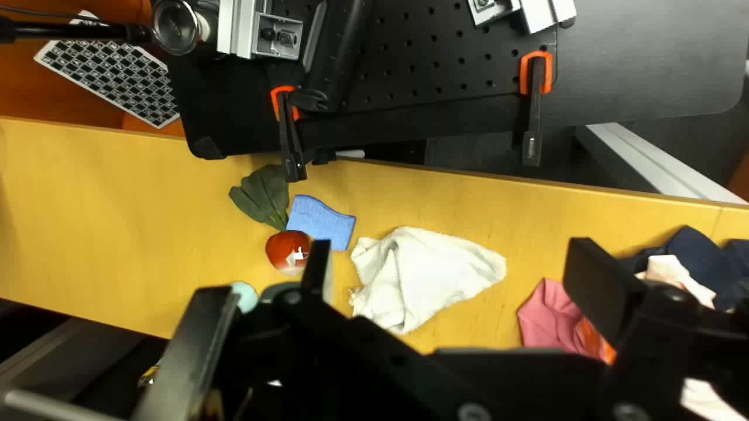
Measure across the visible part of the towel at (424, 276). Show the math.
True size ≈ 16.0 cm
Edges: (412, 330), (436, 232)
Size in the image = √((436 - 412)² + (330 - 232)²) = 101 px
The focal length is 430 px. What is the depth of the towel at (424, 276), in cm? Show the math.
Distance = focal length × true size / size in the image = 430 × 16.0 / 101 = 68.1 cm
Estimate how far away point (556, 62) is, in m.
0.457
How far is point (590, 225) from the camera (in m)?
0.635
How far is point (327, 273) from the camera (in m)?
0.136
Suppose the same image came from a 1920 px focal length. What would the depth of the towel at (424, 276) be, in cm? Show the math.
Distance = focal length × true size / size in the image = 1920 × 16.0 / 101 = 304.2 cm
